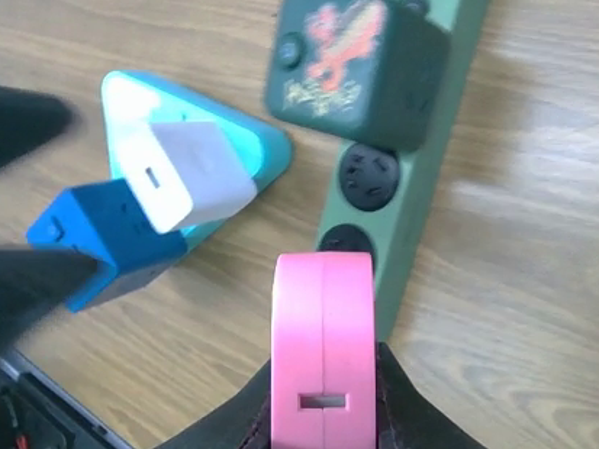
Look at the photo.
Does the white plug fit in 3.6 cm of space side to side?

No.

